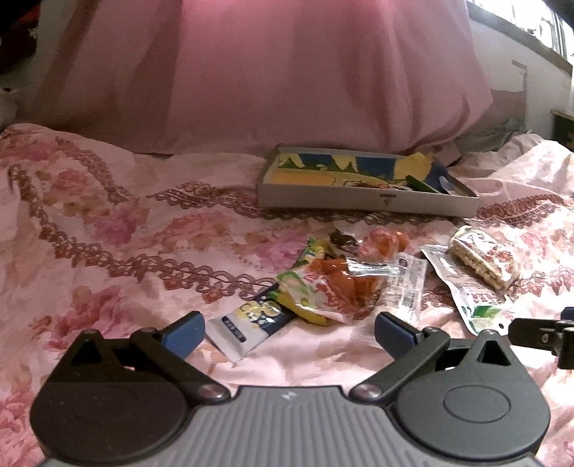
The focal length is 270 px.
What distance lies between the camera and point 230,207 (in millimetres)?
400

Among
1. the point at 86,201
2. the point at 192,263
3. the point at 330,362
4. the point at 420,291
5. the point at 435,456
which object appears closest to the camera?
the point at 435,456

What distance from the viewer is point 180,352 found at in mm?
105

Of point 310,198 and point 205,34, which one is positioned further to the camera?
point 205,34

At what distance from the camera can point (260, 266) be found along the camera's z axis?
299mm

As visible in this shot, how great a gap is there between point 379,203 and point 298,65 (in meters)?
0.492

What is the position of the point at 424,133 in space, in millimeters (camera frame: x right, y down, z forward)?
(342, -293, 569)

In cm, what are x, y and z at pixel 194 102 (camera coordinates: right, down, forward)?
(-26.5, -40.6, 62.3)

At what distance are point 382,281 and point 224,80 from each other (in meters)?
0.655

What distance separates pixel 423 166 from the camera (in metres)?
0.519

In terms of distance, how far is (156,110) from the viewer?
0.638 metres

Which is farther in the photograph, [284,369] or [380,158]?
[380,158]

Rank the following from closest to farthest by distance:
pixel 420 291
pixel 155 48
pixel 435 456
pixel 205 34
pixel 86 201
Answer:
pixel 435 456, pixel 420 291, pixel 86 201, pixel 205 34, pixel 155 48

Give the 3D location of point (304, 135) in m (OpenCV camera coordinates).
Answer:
(0.036, -0.294, 0.643)

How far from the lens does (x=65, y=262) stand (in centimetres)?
29.3

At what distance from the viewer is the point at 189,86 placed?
0.592 m

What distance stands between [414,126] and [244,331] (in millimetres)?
623

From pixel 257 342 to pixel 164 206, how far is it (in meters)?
0.289

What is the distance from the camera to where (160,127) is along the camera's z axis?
667 millimetres

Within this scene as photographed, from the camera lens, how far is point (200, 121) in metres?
0.660

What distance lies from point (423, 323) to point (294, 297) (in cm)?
12.3

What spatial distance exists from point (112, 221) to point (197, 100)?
1.461ft

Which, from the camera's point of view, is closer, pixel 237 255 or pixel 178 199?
pixel 237 255
